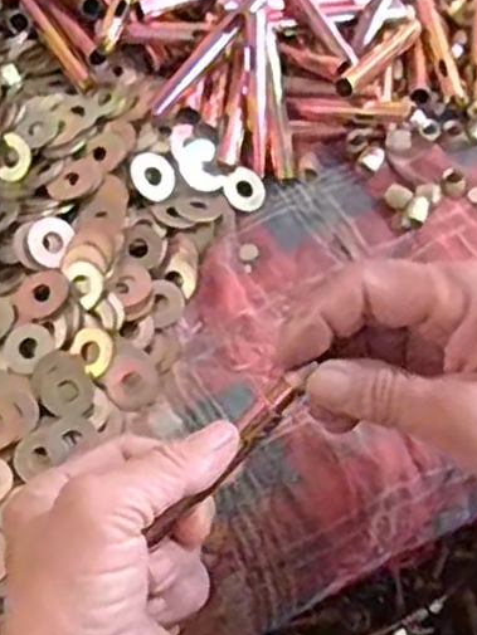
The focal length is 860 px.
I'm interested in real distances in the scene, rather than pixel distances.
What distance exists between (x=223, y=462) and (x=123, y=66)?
0.891 feet

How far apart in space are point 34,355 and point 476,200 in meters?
0.239

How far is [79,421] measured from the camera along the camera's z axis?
386 millimetres

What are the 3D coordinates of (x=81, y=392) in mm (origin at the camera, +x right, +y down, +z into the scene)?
(-73, 35, 393)

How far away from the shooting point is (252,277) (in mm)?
438

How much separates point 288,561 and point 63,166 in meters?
0.226

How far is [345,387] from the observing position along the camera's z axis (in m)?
0.304

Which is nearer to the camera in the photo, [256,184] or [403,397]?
[403,397]

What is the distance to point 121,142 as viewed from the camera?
0.446 m

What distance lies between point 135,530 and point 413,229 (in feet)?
0.801

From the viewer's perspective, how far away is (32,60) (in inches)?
19.18

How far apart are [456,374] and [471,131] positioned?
0.222m

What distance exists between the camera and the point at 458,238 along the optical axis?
44.3 cm

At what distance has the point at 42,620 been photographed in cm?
25.4

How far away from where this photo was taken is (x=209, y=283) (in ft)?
1.410

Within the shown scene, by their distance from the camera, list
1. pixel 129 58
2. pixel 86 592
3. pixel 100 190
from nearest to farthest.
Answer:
pixel 86 592
pixel 100 190
pixel 129 58

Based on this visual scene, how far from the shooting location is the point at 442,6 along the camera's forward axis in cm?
51.7

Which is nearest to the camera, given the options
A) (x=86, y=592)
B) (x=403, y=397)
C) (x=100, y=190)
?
(x=86, y=592)

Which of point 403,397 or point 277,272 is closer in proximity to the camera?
point 403,397

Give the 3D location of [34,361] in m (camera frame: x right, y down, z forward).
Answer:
(-0.097, 0.021, 0.402)

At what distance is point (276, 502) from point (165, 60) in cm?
25.2

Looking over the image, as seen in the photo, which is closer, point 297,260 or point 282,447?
point 282,447

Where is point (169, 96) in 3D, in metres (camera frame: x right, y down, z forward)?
(-0.037, -0.118, 0.461)
